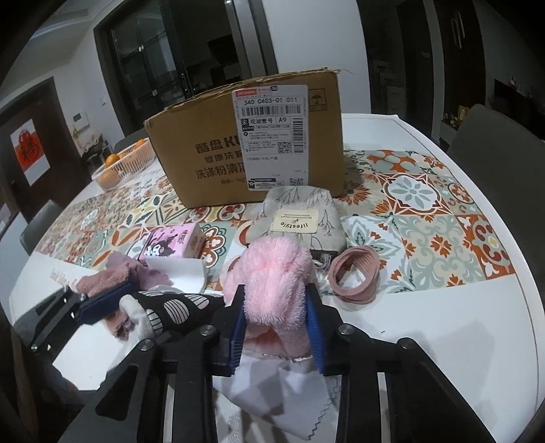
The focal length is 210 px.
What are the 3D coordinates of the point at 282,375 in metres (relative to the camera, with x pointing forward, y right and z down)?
(0.121, 0.005, 0.097)

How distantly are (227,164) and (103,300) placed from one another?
0.649ft

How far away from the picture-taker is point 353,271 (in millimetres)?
174

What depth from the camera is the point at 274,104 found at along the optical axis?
6.92 inches

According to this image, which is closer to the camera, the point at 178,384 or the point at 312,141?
the point at 178,384

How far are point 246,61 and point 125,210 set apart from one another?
153.1cm

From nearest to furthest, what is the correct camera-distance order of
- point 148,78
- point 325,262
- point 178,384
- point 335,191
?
point 178,384
point 325,262
point 335,191
point 148,78

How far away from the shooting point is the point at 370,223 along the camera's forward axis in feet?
0.691

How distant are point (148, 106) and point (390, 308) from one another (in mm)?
2177

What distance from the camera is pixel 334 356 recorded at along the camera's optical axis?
66mm

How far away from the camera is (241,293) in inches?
4.04

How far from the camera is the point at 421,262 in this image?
0.162m

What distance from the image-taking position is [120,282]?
0.542 ft

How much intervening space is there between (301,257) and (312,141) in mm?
143

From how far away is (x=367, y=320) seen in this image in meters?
0.140

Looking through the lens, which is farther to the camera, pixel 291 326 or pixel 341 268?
pixel 341 268

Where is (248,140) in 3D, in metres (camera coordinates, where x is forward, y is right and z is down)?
(0.209, -0.029, -0.101)

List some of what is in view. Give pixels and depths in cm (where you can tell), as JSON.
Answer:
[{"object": "patterned mat", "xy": [425, 211], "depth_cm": 20.5}, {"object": "pink tissue pack", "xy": [173, 242], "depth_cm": 20.6}, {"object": "pink hair band", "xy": [354, 276]}, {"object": "white cloth", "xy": [282, 395], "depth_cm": 11.0}, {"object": "cardboard box", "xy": [252, 143], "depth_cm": 21.1}, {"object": "fluffy pink plush", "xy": [276, 276], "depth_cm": 9.9}]
